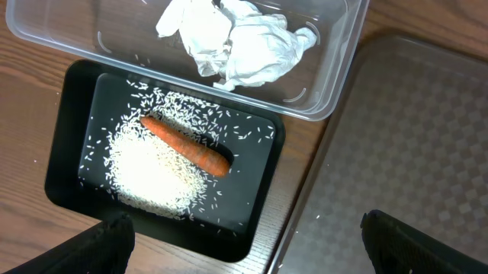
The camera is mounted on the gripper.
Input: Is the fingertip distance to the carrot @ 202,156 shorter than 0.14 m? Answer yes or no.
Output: no
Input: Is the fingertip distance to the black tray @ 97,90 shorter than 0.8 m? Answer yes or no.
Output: yes
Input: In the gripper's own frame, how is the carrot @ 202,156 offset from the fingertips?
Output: 0.052 m to the left, 0.081 m down, 0.189 m forward
